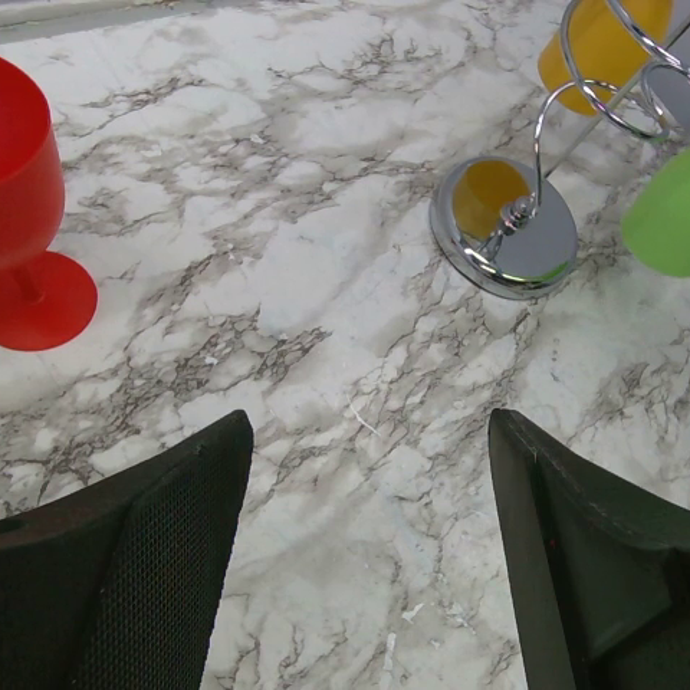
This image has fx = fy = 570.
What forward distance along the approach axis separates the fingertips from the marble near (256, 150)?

about 356 mm

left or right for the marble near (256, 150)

left

